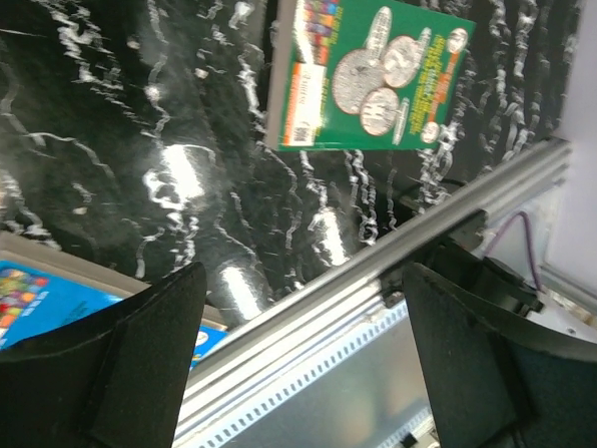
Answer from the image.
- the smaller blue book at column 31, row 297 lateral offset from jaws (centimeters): left 19
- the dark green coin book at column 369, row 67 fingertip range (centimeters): 25
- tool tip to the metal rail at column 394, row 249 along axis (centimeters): 22
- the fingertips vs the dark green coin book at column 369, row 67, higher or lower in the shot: lower
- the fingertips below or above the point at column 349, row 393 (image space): above
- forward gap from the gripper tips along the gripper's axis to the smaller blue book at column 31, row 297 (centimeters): 5
